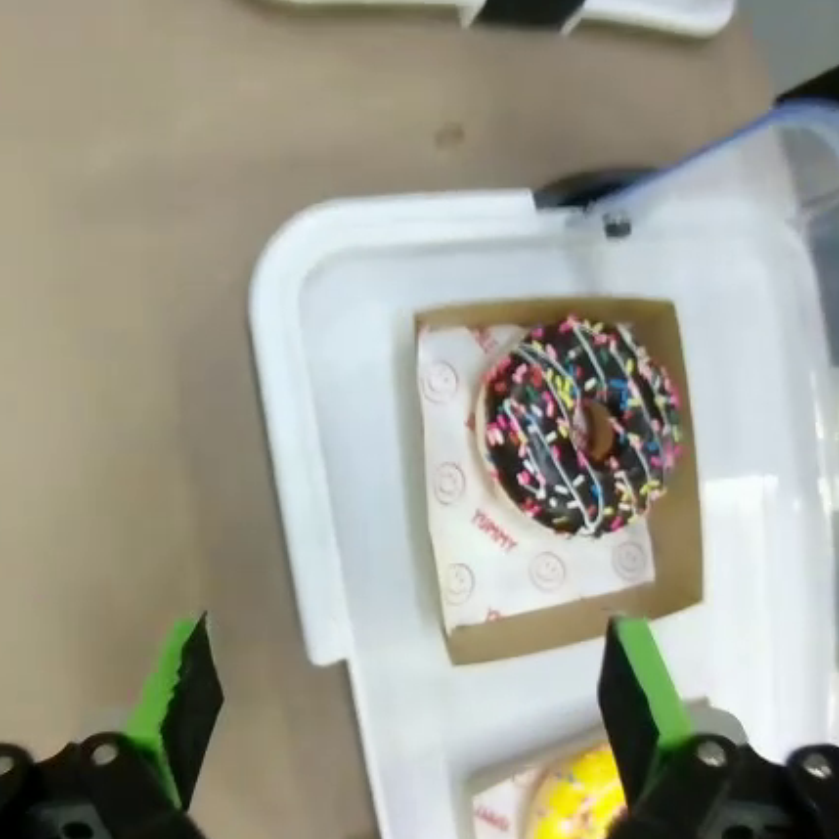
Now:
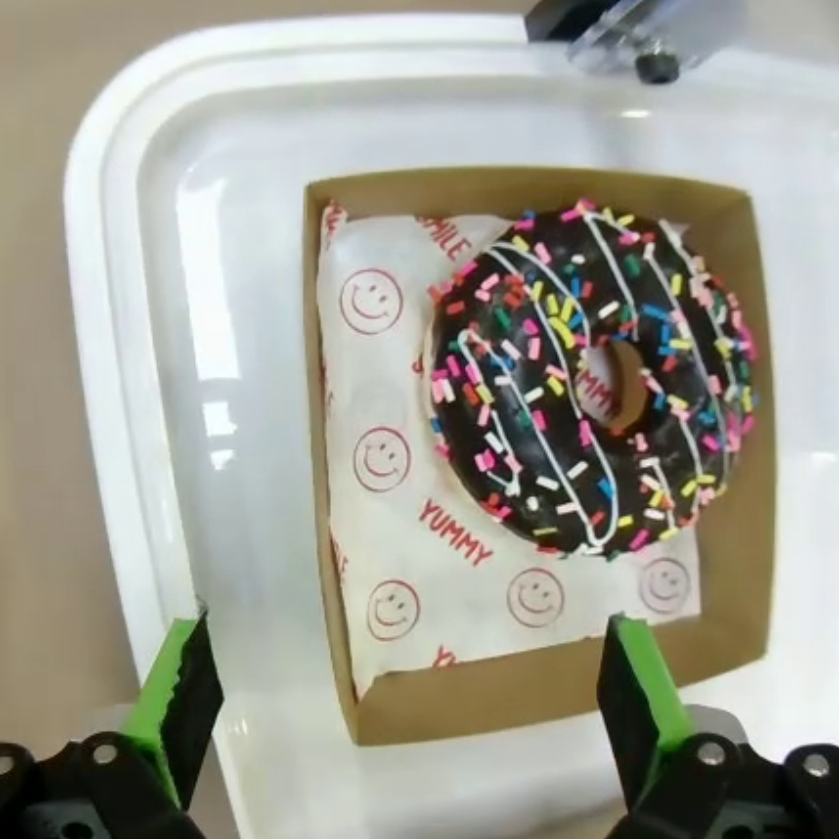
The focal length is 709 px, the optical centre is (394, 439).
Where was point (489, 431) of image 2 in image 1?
[526, 459]
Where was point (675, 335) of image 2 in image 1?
[630, 396]
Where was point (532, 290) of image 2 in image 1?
[546, 374]
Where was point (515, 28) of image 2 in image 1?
[528, 202]
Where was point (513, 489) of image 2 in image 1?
[540, 495]
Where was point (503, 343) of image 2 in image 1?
[531, 406]
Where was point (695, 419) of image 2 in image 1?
[644, 447]
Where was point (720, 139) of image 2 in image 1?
[654, 261]
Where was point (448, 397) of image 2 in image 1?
[499, 441]
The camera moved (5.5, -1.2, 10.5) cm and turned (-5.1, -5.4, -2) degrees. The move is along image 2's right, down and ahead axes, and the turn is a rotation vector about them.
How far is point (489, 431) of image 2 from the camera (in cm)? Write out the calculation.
Same point in image 1: (526, 459)
Lens distortion: small
Corrected for the turn = (526, 459) rotated by (5.1, 5.4, 2) degrees = (597, 401)
Disparity in x = 597 - 489 = 108 px
Pixels from centre = 597 - 394 = 203 px
Depth = (focal length · move right - pixels from centre · move ahead) / disparity = (709 · 5.5 - 203 · 10.5) / 108 = (3899.5 - 2131.5) / 108 = 1768 / 108 = 16.4 cm
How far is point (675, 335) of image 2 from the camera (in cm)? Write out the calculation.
Same point in image 1: (630, 396)
Lens distortion: too large to triangulate
Depth ≈ 17.0 cm
